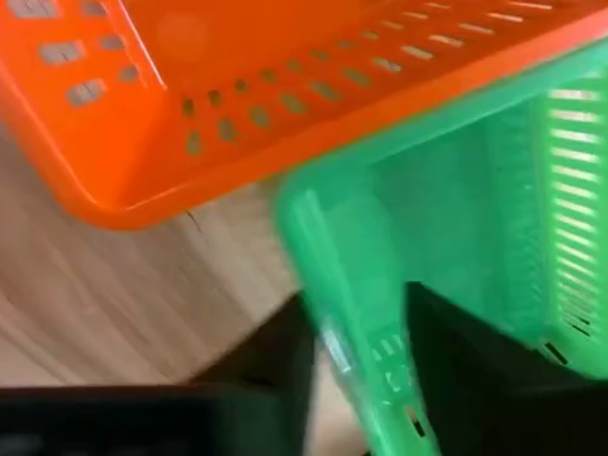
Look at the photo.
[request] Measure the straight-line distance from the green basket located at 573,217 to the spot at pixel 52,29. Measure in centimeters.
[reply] approx. 15.9 centimeters
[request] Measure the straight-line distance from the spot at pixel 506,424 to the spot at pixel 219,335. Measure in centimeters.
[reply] approx. 11.3 centimeters
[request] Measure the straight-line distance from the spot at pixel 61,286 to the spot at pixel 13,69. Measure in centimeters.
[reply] approx. 8.6 centimeters
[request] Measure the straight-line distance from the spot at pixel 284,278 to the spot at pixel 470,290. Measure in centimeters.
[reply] approx. 8.1 centimeters
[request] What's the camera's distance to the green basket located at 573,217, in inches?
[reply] approx. 5.5 inches
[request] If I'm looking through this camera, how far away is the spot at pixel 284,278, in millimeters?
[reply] approx. 149 millimeters
